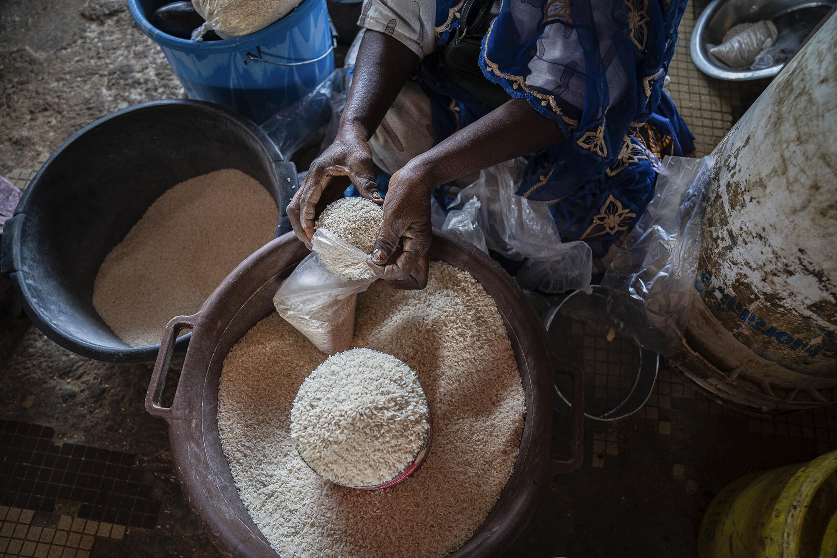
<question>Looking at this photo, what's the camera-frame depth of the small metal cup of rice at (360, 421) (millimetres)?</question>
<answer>738 mm.</answer>
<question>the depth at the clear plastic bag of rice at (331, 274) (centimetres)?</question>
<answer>The clear plastic bag of rice at (331, 274) sits about 83.2 cm away.</answer>
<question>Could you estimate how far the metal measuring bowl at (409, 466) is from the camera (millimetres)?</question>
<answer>It's roughly 758 mm from the lens.</answer>
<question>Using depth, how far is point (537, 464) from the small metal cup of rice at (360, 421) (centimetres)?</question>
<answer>~21.4 cm</answer>
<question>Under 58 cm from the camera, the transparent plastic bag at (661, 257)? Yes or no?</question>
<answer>No.</answer>
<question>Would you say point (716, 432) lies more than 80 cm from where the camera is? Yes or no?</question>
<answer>Yes.</answer>
